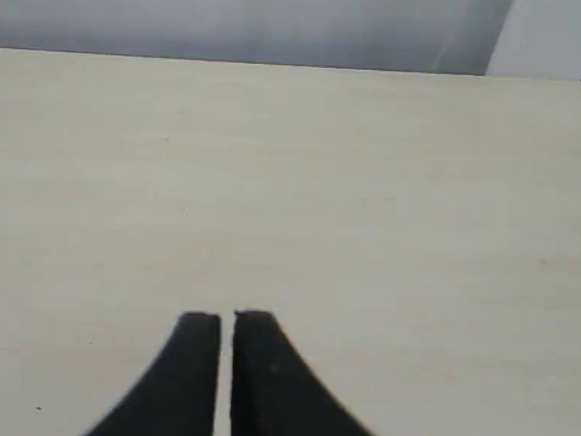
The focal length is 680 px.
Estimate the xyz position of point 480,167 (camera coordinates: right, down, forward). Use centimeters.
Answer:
(14.8, -4.0, 55.9)

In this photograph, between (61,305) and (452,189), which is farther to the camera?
(452,189)

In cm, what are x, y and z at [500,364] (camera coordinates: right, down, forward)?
(11.0, 7.7, 37.7)

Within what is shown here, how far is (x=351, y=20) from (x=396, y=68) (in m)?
0.074

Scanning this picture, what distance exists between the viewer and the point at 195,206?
0.460m

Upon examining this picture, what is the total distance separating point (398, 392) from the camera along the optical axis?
0.350 metres

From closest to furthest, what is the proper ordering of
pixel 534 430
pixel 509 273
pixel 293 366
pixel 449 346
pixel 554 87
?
pixel 293 366
pixel 534 430
pixel 449 346
pixel 509 273
pixel 554 87

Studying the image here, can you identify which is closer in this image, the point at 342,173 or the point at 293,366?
the point at 293,366

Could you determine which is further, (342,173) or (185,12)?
(185,12)

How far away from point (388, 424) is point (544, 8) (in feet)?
1.703

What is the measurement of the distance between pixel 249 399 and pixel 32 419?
24.9cm

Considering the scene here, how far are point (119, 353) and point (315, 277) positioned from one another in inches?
5.12

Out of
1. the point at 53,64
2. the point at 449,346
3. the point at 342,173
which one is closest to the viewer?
the point at 449,346

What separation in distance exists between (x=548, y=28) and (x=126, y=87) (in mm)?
423

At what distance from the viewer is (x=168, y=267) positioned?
0.403 metres

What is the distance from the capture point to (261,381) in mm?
90

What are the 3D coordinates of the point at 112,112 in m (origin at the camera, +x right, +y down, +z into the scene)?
(-0.150, -0.090, 0.563)

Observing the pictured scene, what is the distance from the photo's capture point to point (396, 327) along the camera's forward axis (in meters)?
0.389

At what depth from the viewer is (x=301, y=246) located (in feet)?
1.444

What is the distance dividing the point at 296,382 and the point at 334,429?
0.040 feet

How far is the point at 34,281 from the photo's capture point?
0.377m

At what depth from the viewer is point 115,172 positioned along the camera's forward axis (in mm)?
484

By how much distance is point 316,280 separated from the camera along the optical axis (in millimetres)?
413
